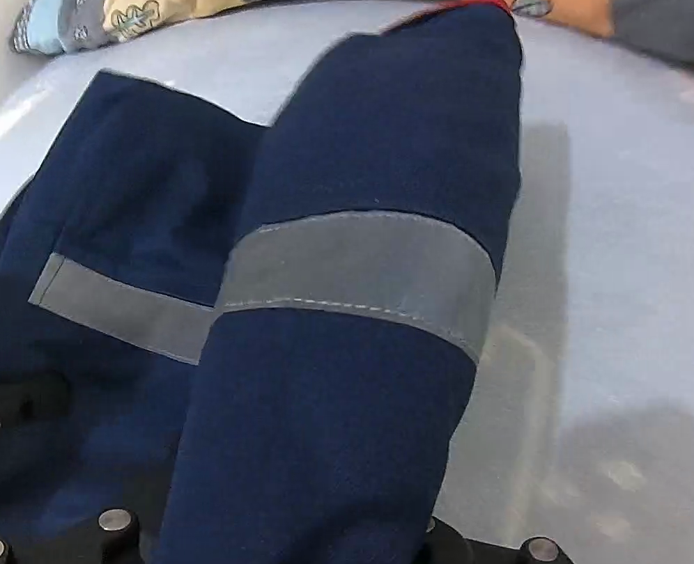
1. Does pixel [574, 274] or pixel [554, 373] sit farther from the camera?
pixel [574, 274]
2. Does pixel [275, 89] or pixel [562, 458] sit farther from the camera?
pixel [275, 89]
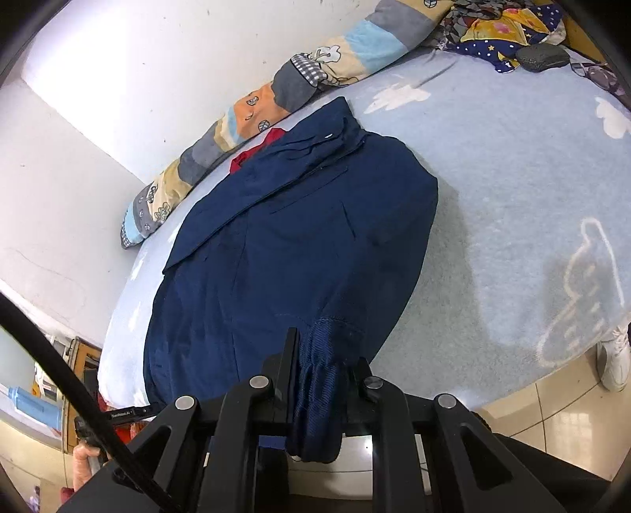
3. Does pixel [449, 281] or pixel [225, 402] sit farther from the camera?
pixel [449, 281]
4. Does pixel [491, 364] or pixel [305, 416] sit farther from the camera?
pixel [491, 364]
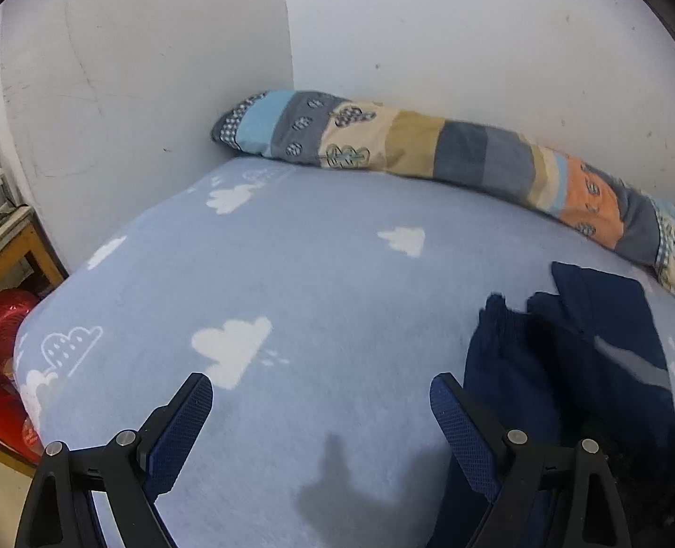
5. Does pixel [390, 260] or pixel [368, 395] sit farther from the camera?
pixel [390, 260]
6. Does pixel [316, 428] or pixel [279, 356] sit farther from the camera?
pixel [279, 356]
